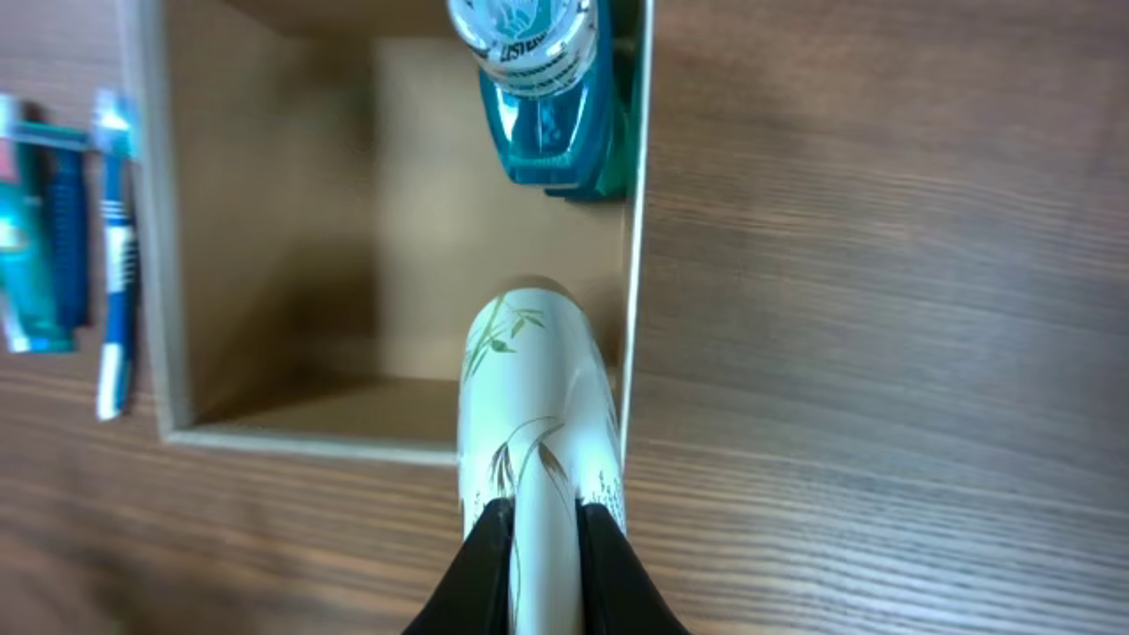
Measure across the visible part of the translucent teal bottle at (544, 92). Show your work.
True size ≈ 3.8 cm
Endpoints: (484, 100), (612, 85)
Size in the image = √((612 - 484)² + (100 - 85)²) = 129 px
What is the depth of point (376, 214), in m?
0.31
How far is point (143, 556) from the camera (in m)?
0.36
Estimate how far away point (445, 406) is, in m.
0.28
